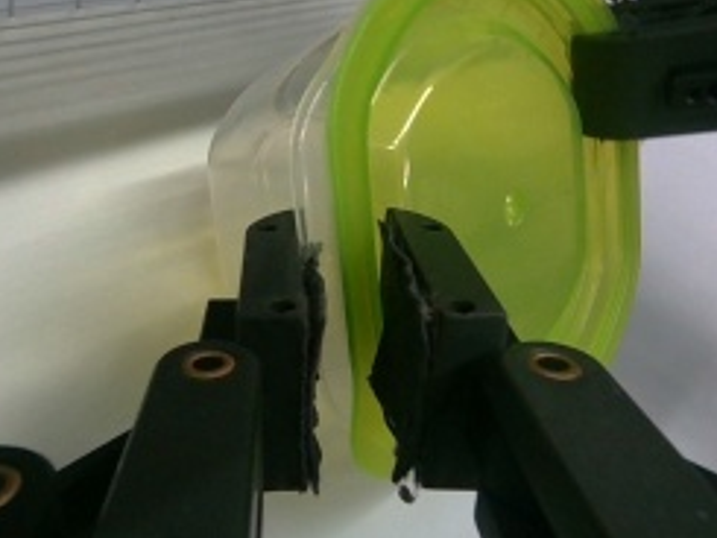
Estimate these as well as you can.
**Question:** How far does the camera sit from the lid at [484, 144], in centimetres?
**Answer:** 14 centimetres

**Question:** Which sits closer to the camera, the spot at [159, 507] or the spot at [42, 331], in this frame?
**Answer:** the spot at [159, 507]

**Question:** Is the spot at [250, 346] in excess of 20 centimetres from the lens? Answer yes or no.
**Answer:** no

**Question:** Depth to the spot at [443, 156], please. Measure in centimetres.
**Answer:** 13 centimetres

